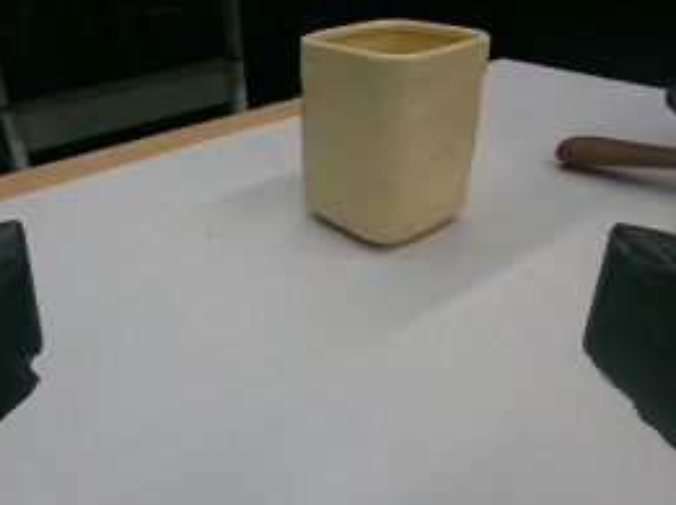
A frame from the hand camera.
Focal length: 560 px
distance from camera to the cream cup? I need it in cm.
Answer:
approximately 28.6 centimeters
I'm curious how wide the cream cup is. I need it in cm.
Answer:
approximately 9.9 centimeters
